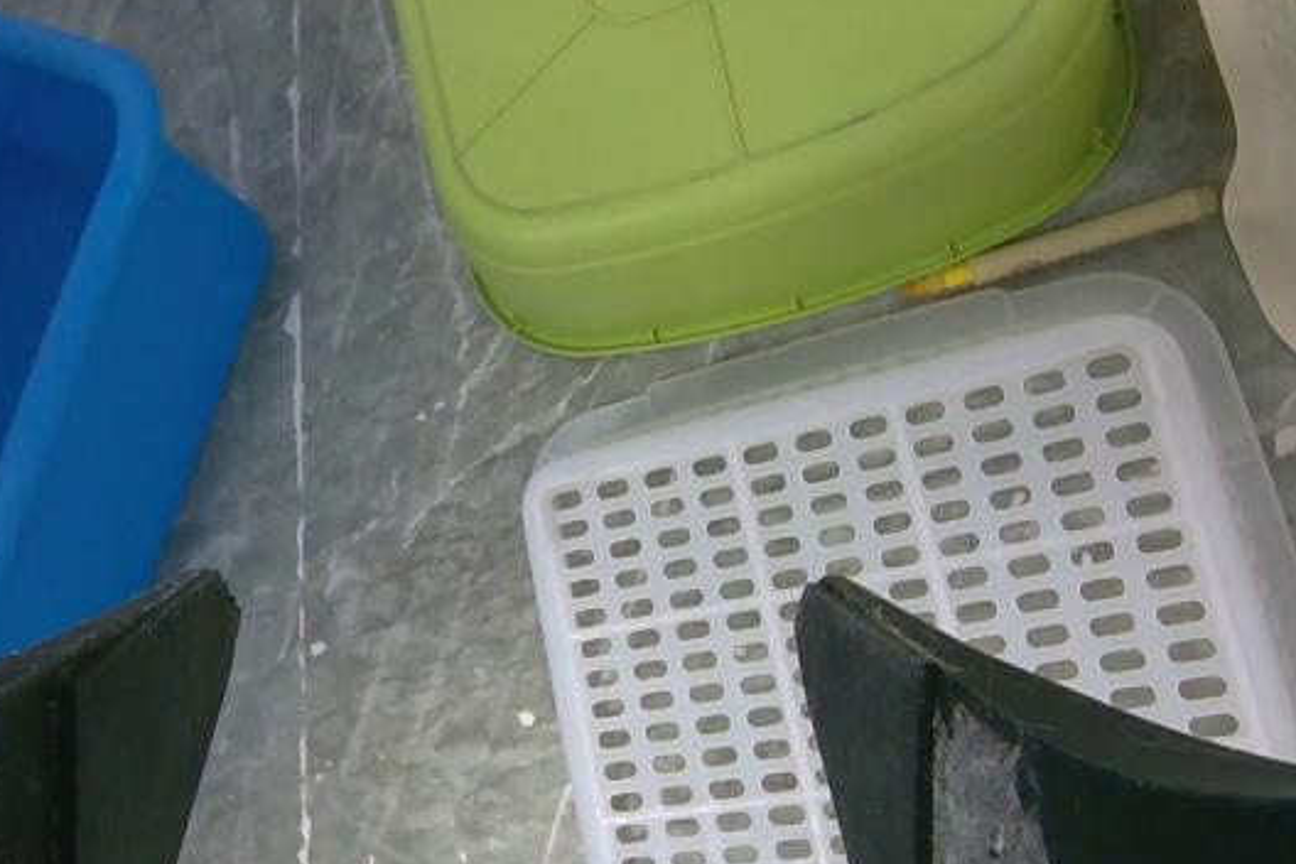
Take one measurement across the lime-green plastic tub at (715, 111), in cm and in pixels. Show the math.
Actual size ≈ 25.8 cm
Edges: (423, 122), (1122, 122)
Size in pixels = 1122 - 423 = 699 px
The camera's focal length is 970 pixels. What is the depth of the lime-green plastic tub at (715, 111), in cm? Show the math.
Distance = focal length · actual size / size in pixels = 970 · 25.8 / 699 = 35.8 cm
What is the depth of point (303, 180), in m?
0.492
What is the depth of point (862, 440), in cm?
27.8
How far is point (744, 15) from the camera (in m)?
0.327
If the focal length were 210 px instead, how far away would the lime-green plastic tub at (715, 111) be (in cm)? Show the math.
Distance = focal length · actual size / size in pixels = 210 · 25.8 / 699 = 7.8 cm
